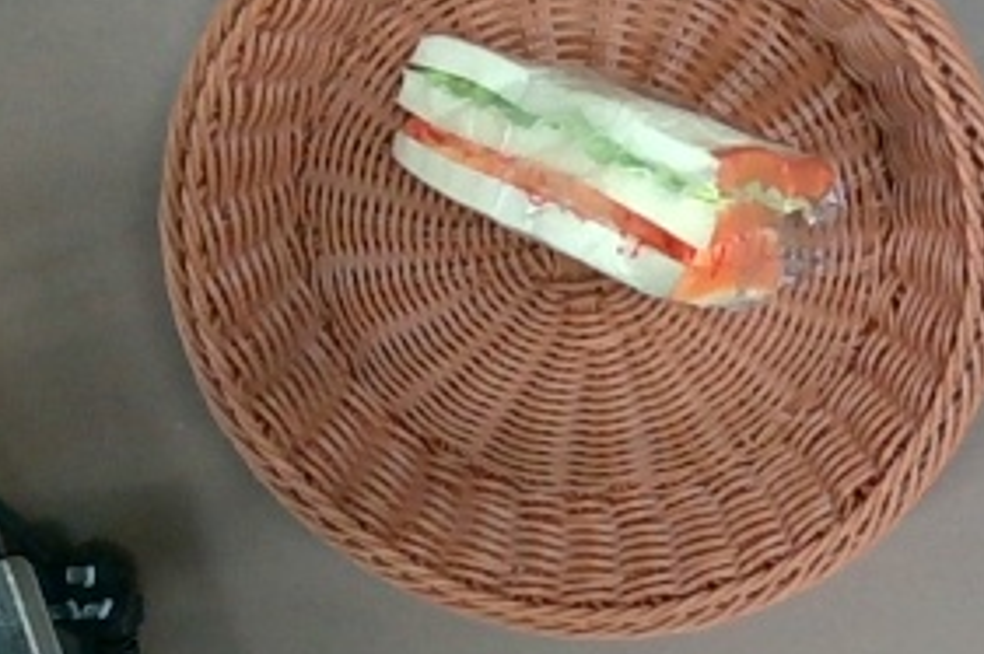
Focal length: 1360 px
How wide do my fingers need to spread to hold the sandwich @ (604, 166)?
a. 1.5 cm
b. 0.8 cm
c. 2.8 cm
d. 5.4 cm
d
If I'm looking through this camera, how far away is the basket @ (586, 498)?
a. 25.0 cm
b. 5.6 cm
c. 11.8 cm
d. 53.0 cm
d
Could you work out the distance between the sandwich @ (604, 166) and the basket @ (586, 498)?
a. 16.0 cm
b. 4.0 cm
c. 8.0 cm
a
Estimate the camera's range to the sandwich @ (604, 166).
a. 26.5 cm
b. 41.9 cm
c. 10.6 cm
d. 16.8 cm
b
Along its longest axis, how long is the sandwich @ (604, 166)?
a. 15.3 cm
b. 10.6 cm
a
